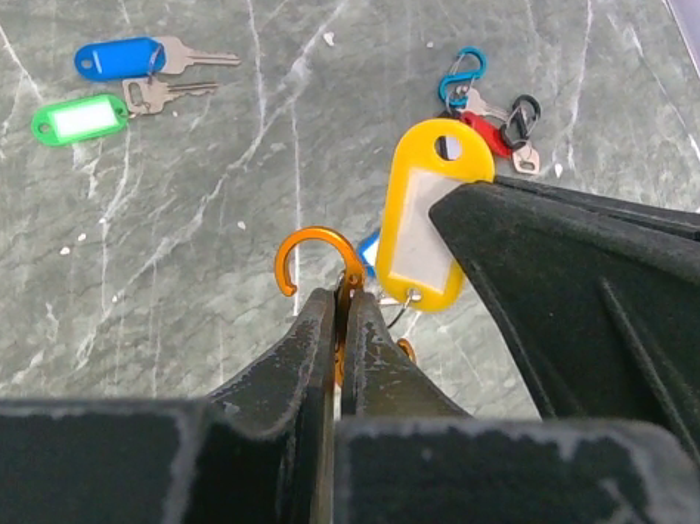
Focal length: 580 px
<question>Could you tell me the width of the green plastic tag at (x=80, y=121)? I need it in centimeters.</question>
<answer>2.4 cm</answer>
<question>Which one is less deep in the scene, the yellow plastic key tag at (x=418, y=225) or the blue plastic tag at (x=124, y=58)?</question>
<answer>the yellow plastic key tag</answer>
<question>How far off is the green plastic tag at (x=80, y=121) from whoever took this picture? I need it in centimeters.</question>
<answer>31.3 cm</answer>
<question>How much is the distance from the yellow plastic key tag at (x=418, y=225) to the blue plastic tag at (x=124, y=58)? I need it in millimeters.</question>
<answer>262 mm</answer>
